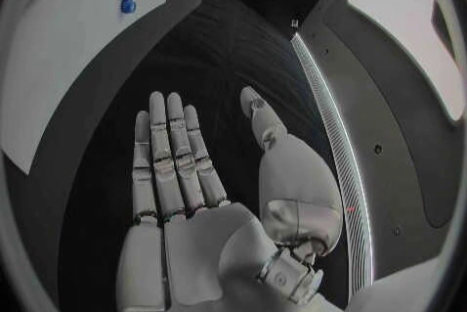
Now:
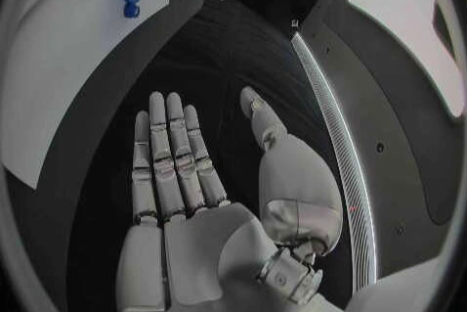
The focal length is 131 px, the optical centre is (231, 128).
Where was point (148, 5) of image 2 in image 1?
[144, 1]
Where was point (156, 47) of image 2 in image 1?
[153, 43]
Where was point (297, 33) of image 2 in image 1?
[297, 34]
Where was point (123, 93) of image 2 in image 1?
[119, 88]
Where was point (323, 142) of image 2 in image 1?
[322, 143]
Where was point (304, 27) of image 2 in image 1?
[304, 28]
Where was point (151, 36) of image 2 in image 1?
[148, 32]
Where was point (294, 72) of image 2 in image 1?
[293, 72]
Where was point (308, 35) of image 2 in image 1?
[308, 36]
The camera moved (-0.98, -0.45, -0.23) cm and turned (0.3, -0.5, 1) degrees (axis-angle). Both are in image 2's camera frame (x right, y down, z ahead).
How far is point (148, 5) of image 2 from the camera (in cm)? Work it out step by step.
Match in image 1: (144, 1)
Lens distortion: too large to triangulate
Estimated depth ≈ 18.1 cm
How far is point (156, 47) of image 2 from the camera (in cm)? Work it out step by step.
Match in image 1: (153, 43)
Lens distortion: too large to triangulate
Estimated depth ≈ 31.2 cm
